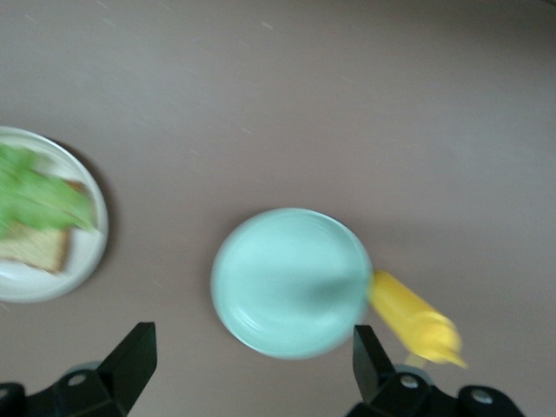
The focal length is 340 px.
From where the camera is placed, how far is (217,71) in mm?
404

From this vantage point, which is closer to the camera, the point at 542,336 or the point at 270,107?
the point at 270,107

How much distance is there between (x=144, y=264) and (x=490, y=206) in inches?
18.69

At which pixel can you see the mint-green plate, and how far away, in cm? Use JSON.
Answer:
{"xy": [290, 283], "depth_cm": 45.1}

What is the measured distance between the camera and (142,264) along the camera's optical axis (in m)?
0.435

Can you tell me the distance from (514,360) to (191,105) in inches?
23.54

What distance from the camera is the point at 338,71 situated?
0.416 meters

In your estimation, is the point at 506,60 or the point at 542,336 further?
the point at 542,336

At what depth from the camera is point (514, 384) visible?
518 mm

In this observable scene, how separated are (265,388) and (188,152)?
1.142 feet

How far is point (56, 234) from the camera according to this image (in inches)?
15.65

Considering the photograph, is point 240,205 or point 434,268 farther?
point 434,268

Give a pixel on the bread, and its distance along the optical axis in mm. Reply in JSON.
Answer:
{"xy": [35, 248], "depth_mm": 397}

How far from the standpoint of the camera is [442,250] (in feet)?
1.535

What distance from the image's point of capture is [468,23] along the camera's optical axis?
41.9cm

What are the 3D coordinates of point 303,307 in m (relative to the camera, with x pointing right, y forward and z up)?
(0.032, 0.458, -0.132)

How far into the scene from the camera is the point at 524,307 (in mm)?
496

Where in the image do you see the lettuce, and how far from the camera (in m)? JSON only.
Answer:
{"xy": [39, 195], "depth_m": 0.377}

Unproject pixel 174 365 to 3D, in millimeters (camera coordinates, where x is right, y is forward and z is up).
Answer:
(-147, 462, -215)

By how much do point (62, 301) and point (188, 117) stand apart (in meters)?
0.289
